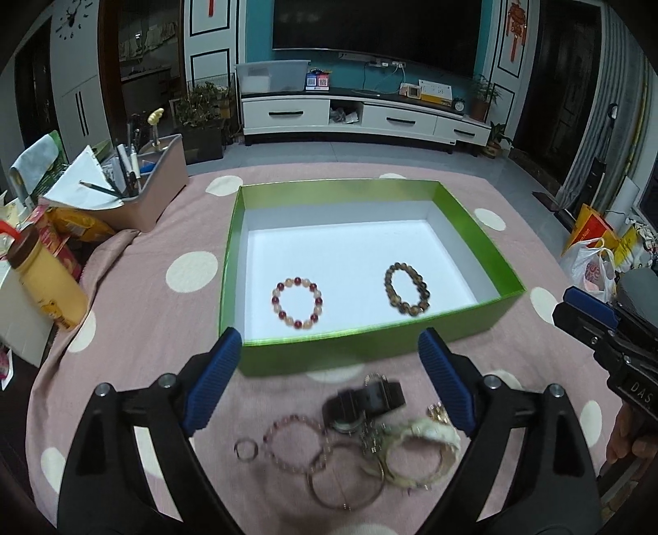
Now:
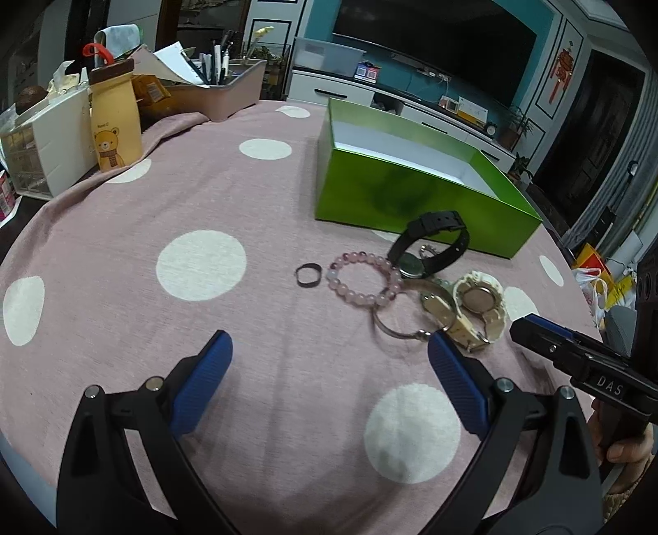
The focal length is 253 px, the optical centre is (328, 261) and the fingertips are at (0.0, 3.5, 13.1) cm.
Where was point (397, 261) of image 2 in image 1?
[328, 424]
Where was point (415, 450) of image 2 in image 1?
out of view
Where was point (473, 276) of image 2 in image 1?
[416, 430]
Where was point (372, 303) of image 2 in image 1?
[305, 472]
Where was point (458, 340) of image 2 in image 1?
[400, 484]
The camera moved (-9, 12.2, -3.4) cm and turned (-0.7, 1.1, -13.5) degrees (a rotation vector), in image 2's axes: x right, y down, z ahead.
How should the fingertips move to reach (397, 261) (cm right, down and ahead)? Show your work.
In image 1: (328, 424)
Lens distortion: too large to triangulate
Depth by eye ~ 20.4 cm
Right of the camera = (x - centre x) * depth / focal length = (397 - 328) * 20.4 / 253 = 5.6 cm
Down from the camera = (y - centre y) * depth / focal length = (261 - 261) * 20.4 / 253 = 0.0 cm
Offset = (right, down, depth) - fingertips = (5.6, 0.0, 20.4) - (0.0, 3.5, 13.1) = (5.6, -3.5, 7.3) cm
Is that point where the fingertips would close? no
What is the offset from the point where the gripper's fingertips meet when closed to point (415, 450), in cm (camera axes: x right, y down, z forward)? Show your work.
In image 1: out of view, so can't triangulate
Depth by eye ~ 11.8 cm
Right of the camera ~ 5.4 cm
Down from the camera ~ 11.8 cm
Offset = (right, down, depth) - fingertips = (5.4, 11.8, 11.8) - (0.0, 3.5, 13.1) = (5.4, 8.3, -1.3) cm
Is that point where the fingertips would close? no
